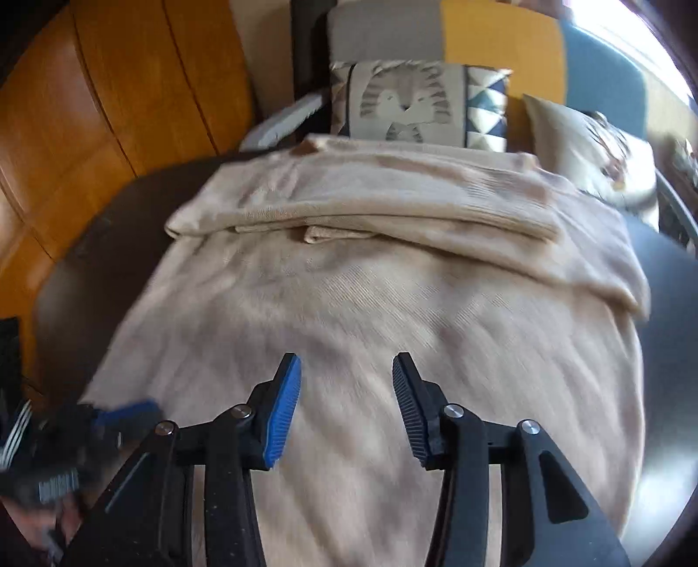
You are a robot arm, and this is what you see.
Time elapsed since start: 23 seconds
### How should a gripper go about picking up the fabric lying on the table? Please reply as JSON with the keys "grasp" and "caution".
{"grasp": "pinch a folded edge or a corner between the fingertips", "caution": "lift slowly so the cloth doesn't bunch up or drag"}

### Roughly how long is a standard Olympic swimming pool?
50 metres

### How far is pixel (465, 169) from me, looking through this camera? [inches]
8.2

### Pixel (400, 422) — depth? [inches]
4.9

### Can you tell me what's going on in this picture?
A pair of black gripper fingers reaches over a beige knitted cloth spread on a dark table, with a chair and patterned cushions behind it.

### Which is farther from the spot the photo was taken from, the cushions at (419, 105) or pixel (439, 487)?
cushions at (419, 105)

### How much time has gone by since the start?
23 seconds

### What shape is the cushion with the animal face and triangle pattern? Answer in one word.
Rectangular

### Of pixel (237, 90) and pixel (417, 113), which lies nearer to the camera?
pixel (417, 113)

